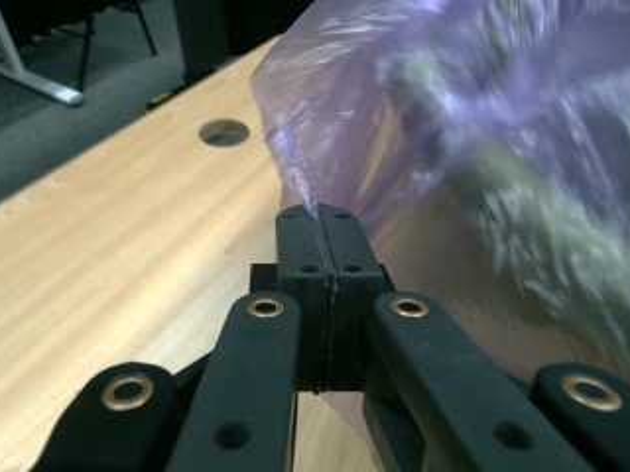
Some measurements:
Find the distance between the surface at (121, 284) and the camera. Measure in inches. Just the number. 11.0
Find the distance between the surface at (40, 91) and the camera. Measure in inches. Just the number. 62.7
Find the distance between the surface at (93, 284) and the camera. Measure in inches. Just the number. 11.0
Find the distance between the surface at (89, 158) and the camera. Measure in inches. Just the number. 14.6
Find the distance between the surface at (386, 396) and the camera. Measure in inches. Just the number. 3.0
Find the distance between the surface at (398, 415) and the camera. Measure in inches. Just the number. 2.9
